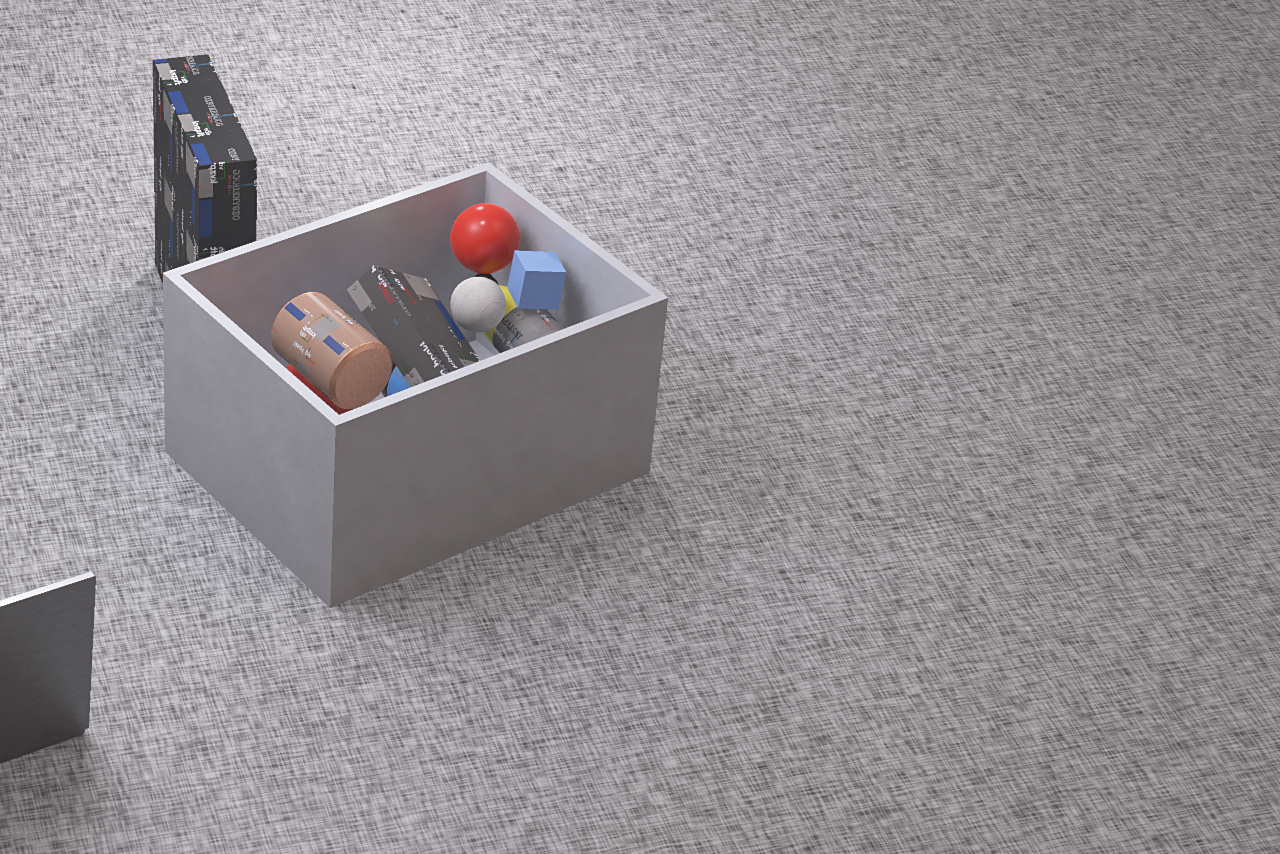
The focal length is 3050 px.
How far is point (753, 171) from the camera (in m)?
3.671
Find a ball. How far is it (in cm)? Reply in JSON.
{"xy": [478, 304], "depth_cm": 307.8}
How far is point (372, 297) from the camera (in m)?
3.028
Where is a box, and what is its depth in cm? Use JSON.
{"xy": [199, 166], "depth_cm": 308.4}
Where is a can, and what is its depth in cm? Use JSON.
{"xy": [331, 350], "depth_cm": 292.2}
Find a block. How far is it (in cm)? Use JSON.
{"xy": [536, 280], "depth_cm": 309.5}
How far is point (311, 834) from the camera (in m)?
2.698
